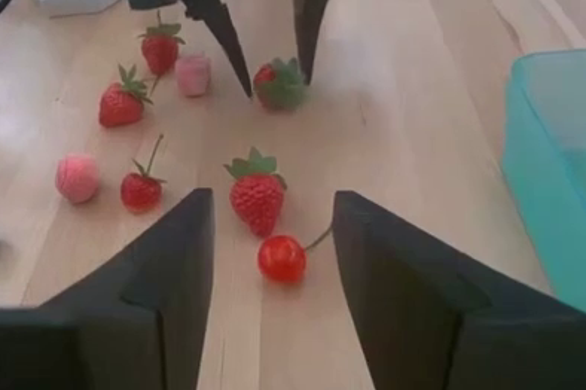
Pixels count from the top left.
the small red round fruit at pixel column 280, row 250 depth (mm): 252
the pink fruit at pixel column 78, row 177 - width (mm): 28
the small red round fruit at pixel column 280, row 250 width estimate (mm): 25
